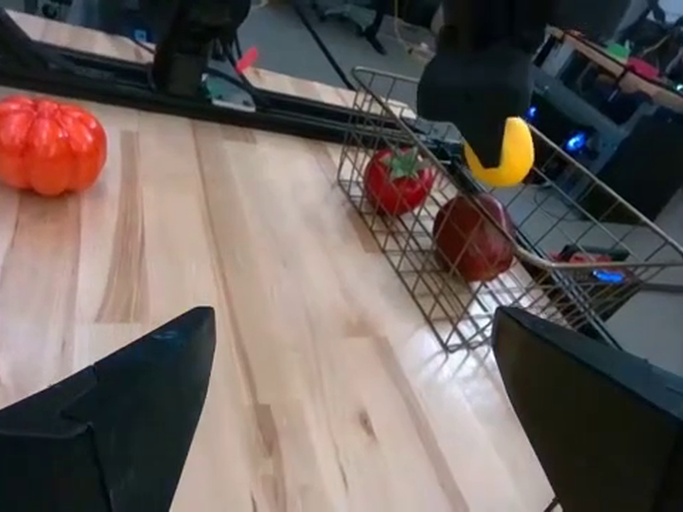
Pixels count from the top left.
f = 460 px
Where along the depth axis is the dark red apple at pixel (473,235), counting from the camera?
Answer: 432 mm
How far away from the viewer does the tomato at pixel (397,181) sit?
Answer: 464 mm
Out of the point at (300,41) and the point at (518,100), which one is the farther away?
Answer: the point at (300,41)
